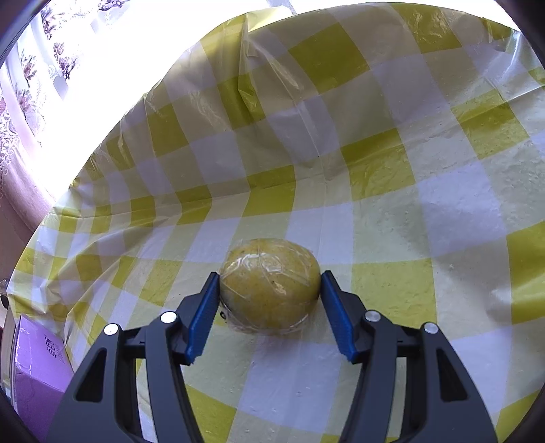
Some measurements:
Looking at the picture, what's the actual width of the plastic-wrapped green fruit near (269,279), in cm? 5.4
Please report the distance between the lens and the plastic-wrapped green fruit near (269,279). Answer in cm. 10.0
